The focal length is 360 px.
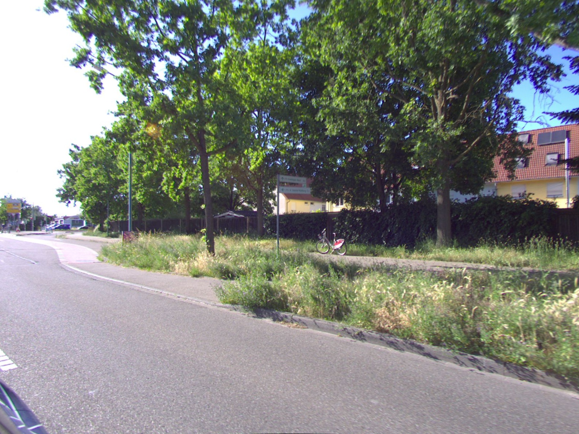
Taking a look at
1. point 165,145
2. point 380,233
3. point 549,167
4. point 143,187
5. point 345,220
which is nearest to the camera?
point 165,145

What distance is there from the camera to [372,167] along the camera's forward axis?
21.4m

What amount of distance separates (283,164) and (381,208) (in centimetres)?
663

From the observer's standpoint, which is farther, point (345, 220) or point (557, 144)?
point (557, 144)

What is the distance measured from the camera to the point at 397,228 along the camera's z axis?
1915cm

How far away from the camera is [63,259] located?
62.4ft

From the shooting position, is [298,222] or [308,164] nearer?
[308,164]

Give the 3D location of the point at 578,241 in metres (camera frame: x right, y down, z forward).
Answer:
(12.06, 1.01, 15.00)

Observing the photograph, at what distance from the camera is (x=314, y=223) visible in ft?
77.8

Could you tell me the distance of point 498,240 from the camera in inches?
646

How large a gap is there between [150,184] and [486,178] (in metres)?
25.1

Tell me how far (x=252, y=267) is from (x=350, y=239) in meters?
12.5

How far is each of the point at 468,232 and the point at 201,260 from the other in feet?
42.8

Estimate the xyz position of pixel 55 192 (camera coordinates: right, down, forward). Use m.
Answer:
(-30.33, -3.05, 46.96)

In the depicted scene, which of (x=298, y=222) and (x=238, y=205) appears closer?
(x=298, y=222)

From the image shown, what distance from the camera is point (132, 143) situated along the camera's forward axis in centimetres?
1224

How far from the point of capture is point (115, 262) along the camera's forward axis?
14.9 metres

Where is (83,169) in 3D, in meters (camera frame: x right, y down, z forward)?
(-22.82, -5.14, 40.16)

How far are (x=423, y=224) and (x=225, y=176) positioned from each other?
11121 millimetres

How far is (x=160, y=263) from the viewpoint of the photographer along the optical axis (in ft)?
40.1

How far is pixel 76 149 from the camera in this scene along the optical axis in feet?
158

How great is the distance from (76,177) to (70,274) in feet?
108

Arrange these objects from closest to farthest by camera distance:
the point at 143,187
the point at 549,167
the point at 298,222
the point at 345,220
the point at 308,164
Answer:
the point at 308,164
the point at 345,220
the point at 298,222
the point at 143,187
the point at 549,167
